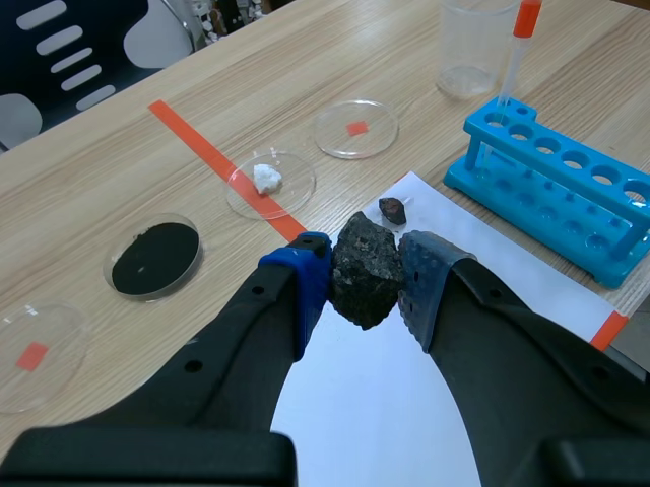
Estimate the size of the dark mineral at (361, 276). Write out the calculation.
Physical size ≈ 3.0 cm
Opposite edges: (339, 313), (390, 232)
Size in pixels = sqrt((390 - 339)^2 + (313 - 232)^2) = 96 px
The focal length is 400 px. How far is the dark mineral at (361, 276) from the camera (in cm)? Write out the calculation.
Distance = focal length * physical size / size in pixels = 400 * 3.0 / 96 = 12.5 cm
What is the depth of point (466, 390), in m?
0.098
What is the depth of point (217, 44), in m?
0.573
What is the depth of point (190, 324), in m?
0.323
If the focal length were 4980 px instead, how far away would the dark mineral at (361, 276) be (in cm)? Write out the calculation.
Distance = focal length * physical size / size in pixels = 4980 * 3.0 / 96 = 155.6 cm
